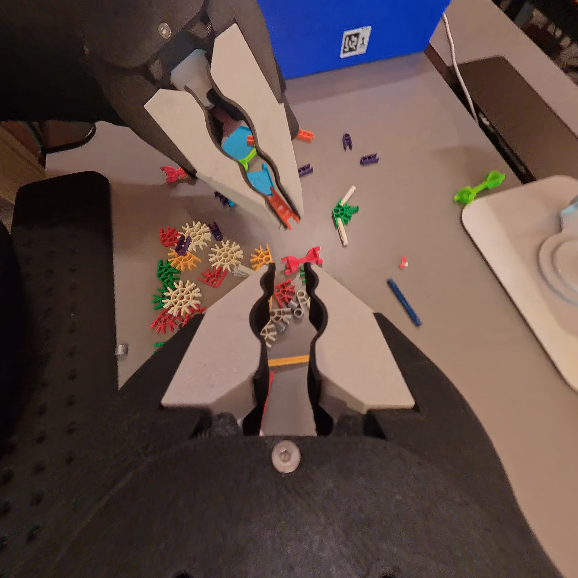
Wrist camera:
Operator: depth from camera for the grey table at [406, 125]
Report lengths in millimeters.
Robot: 339 mm
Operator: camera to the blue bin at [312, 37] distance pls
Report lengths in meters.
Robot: 0.330 m
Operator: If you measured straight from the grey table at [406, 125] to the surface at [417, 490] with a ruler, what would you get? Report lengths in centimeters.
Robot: 42.1 cm
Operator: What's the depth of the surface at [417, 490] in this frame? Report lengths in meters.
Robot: 0.045 m
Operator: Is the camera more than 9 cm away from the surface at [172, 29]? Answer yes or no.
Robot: yes
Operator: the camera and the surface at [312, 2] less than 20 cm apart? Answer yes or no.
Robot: no
